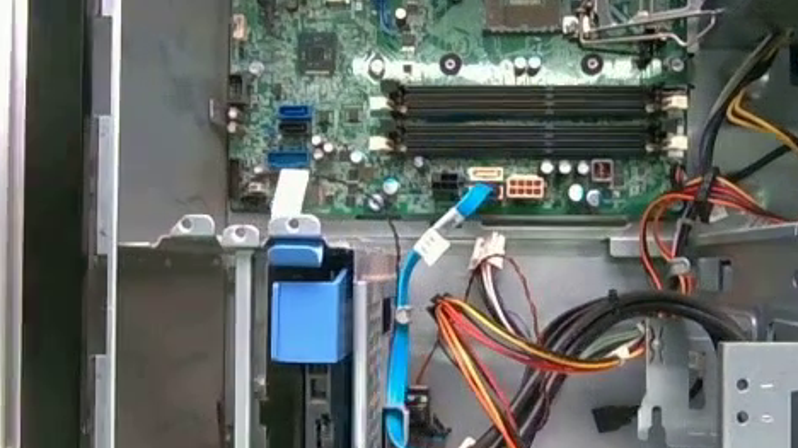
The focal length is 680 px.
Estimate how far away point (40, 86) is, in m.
0.211
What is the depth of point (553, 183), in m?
0.359
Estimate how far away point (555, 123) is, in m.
0.358
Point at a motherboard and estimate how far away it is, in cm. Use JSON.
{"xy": [469, 7], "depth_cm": 36.5}
